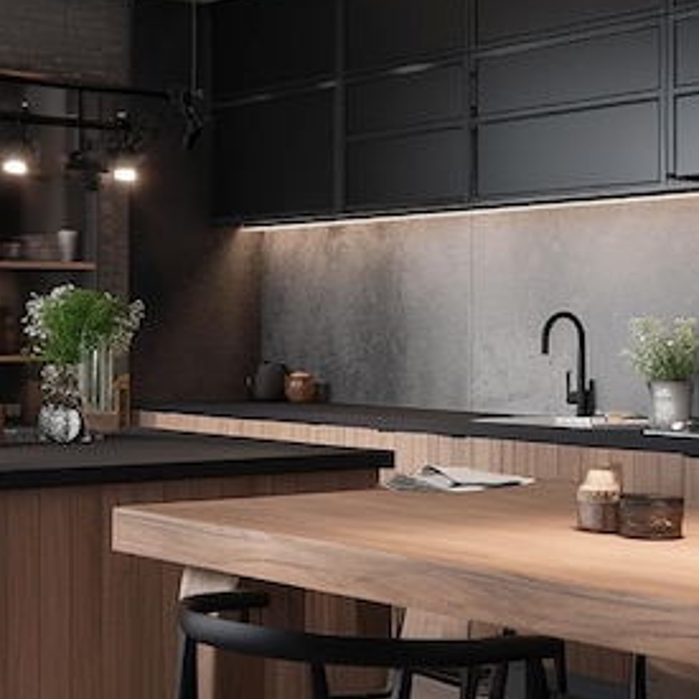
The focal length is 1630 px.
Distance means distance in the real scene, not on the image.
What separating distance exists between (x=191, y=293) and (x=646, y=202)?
8.42 feet

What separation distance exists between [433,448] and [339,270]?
201cm

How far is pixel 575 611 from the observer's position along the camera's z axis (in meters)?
2.27

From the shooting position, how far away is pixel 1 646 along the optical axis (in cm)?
422

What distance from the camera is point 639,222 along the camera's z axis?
265 inches

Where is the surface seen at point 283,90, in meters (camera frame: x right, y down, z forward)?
(-0.32, -1.24, 7.84)

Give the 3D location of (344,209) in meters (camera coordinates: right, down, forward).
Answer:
(-0.03, -0.64, 7.49)

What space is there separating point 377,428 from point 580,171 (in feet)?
4.16

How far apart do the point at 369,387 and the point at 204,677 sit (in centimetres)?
488

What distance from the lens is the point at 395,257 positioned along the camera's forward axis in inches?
307

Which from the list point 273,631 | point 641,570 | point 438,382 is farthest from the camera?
point 438,382

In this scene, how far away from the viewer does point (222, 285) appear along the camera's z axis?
8396mm

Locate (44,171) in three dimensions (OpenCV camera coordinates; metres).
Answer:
(-1.51, -0.88, 7.96)

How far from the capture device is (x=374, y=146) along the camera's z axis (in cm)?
735

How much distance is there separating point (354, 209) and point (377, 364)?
84cm

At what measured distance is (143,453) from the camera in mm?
4734

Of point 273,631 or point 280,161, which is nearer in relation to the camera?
point 273,631

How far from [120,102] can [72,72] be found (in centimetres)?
28

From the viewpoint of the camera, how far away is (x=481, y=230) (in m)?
7.40

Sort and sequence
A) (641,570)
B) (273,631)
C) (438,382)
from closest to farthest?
(273,631) < (641,570) < (438,382)

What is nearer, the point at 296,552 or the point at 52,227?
the point at 296,552

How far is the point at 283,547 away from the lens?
8.93ft

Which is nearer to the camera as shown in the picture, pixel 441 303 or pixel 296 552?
pixel 296 552
